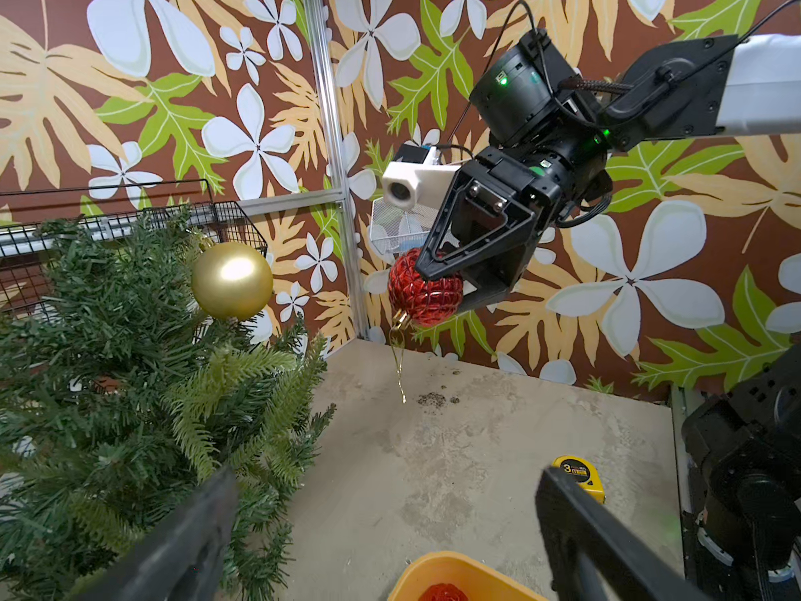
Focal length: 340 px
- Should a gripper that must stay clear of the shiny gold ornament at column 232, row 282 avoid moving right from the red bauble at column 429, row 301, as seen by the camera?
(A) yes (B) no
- B
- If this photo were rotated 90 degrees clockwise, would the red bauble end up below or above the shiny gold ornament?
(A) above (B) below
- B
